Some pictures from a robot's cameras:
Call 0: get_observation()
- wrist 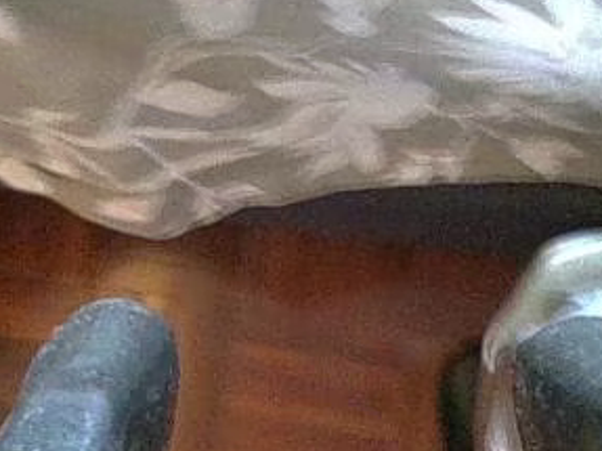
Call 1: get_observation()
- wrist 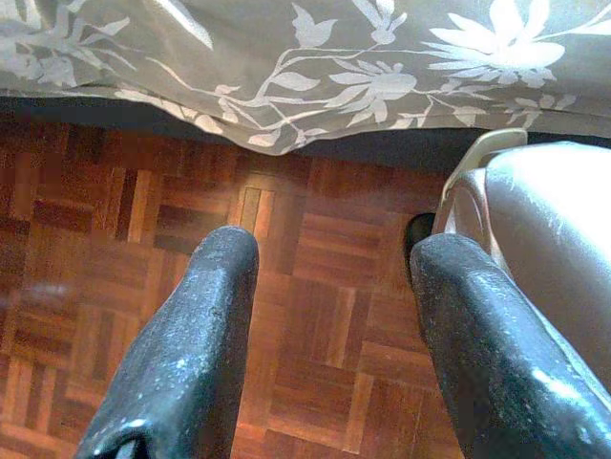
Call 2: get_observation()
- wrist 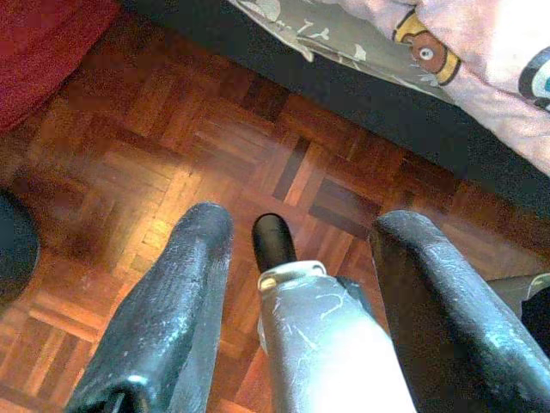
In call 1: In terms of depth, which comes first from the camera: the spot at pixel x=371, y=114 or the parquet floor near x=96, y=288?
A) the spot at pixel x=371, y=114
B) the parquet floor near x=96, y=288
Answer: A) the spot at pixel x=371, y=114
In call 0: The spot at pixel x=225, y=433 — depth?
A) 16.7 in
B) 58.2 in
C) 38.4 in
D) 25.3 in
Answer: D) 25.3 in
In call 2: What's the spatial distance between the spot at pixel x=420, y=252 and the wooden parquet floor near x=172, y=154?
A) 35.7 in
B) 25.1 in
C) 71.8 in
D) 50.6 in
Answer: B) 25.1 in
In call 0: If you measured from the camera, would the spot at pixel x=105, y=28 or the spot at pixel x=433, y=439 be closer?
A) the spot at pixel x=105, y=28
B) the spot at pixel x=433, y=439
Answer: A) the spot at pixel x=105, y=28
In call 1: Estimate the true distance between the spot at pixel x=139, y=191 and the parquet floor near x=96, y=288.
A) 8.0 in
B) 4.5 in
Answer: A) 8.0 in
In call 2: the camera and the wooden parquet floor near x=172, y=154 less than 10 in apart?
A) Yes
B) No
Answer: B) No
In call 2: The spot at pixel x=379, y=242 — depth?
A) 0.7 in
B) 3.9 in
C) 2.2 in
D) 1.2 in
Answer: B) 3.9 in
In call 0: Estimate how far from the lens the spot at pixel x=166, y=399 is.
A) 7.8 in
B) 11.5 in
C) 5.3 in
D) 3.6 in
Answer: D) 3.6 in
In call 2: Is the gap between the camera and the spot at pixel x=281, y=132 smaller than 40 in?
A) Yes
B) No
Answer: A) Yes
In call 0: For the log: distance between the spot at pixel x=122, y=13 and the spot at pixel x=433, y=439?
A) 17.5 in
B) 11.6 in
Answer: A) 17.5 in
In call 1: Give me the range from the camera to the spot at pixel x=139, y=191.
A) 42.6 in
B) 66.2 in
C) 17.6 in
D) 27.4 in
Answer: D) 27.4 in
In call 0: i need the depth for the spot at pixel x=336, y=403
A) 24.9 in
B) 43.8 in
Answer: A) 24.9 in
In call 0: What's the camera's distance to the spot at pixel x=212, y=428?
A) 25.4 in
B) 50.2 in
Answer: A) 25.4 in
